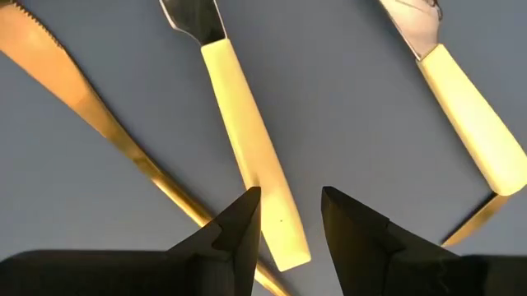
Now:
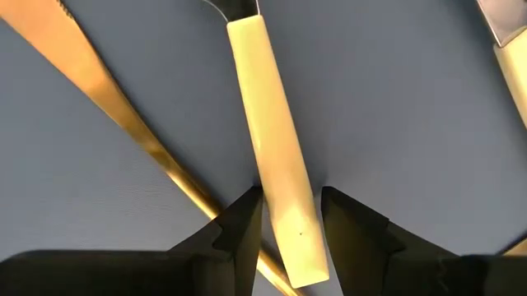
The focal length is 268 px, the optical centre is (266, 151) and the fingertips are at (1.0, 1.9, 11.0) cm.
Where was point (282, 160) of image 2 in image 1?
[260, 158]
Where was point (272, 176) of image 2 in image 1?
[254, 174]
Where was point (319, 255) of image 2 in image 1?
[300, 239]
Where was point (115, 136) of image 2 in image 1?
[101, 146]
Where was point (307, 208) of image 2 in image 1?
[285, 198]
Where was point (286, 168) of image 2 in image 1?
[264, 165]
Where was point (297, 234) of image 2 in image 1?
[278, 221]
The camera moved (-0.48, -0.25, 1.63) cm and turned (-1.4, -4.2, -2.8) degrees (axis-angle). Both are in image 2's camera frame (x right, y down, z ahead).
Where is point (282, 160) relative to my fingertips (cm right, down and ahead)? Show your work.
Same point in image 1: (260, 158)
Lens distortion: small
Without the rotation = (260, 158) rotated by (1.4, 4.2, 2.8) degrees = (279, 152)
Disparity in y = 152 - 160 = -8 px, too small to triangulate
Depth by eye ≈ 9.6 cm
Right of the camera = (x - centre x) * depth / focal length = (282 - 266) * 9.6 / 268 = 0.6 cm
Down from the camera = (y - centre y) * depth / focal length = (160 - 151) * 9.6 / 268 = 0.3 cm
Offset = (right, down, depth) - fingertips = (0.6, 0.3, 9.6) - (1.0, 1.9, 11.0) = (-0.4, -1.6, -1.4) cm
Between the fingers? no
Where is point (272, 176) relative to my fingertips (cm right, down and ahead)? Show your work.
Same point in image 1: (254, 174)
Lens distortion: too large to triangulate
Depth by eye ≈ 9.8 cm
Right of the camera = (x - centre x) * depth / focal length = (272 - 266) * 9.8 / 268 = 0.2 cm
Down from the camera = (y - centre y) * depth / focal length = (176 - 151) * 9.8 / 268 = 0.9 cm
Offset = (right, down, depth) - fingertips = (0.2, 0.9, 9.8) - (1.0, 1.9, 11.0) = (-0.8, -1.0, -1.2) cm
Between the fingers? maybe
